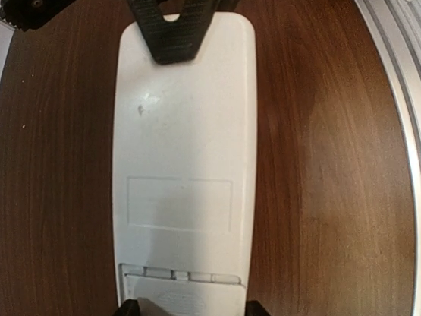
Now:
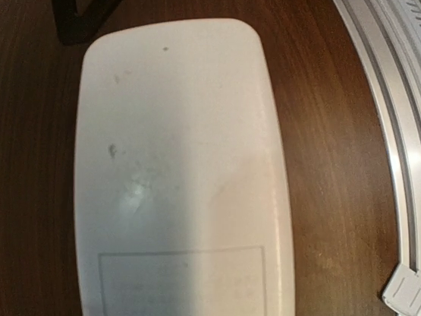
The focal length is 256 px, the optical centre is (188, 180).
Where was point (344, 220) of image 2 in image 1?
[369, 217]
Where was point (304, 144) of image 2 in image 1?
[336, 152]
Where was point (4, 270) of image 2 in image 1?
[77, 259]
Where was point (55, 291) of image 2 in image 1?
hidden
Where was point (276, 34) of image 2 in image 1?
[312, 53]
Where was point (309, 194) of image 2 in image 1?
[340, 194]
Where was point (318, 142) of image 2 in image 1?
[348, 150]
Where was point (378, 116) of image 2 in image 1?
[401, 126]
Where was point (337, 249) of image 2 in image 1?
[363, 241]
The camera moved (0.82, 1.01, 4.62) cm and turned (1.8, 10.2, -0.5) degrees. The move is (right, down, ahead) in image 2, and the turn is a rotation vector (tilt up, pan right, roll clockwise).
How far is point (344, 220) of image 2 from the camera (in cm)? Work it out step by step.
Same point in image 1: (369, 217)
Lens distortion: too large to triangulate
Estimated depth ~ 16.7 cm
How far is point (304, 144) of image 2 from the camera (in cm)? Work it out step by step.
Same point in image 1: (336, 152)
Lens distortion: too large to triangulate
Estimated depth ~ 18.1 cm
